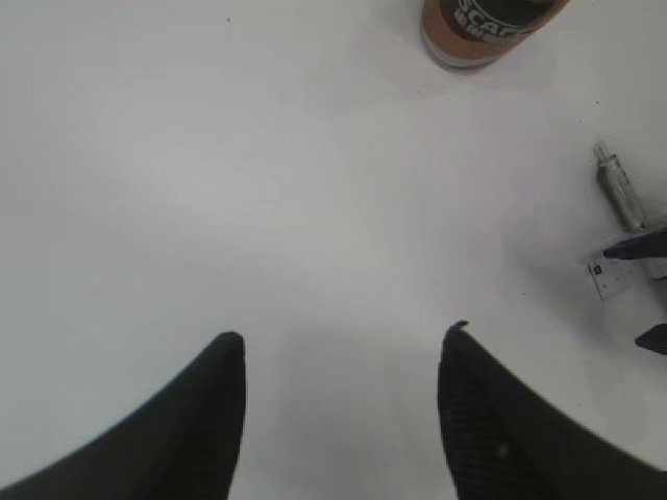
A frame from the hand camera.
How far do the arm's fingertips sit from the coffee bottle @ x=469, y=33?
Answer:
21.0 centimeters
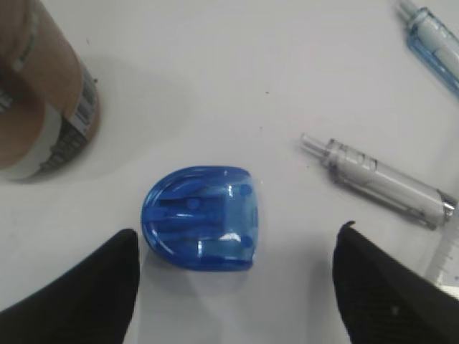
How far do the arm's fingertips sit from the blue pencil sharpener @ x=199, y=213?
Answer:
1.9 centimeters
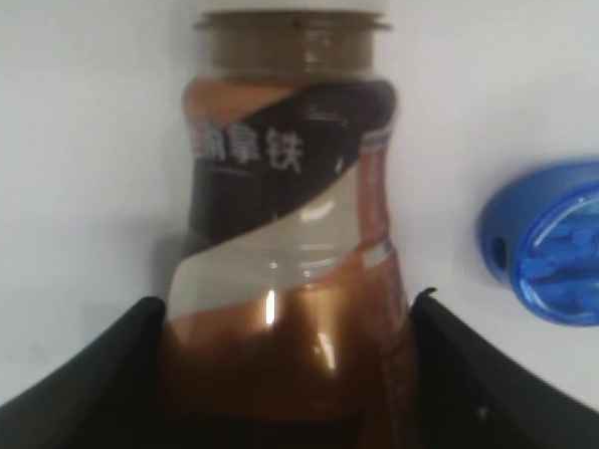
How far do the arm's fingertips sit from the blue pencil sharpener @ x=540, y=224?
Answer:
6.2 centimeters
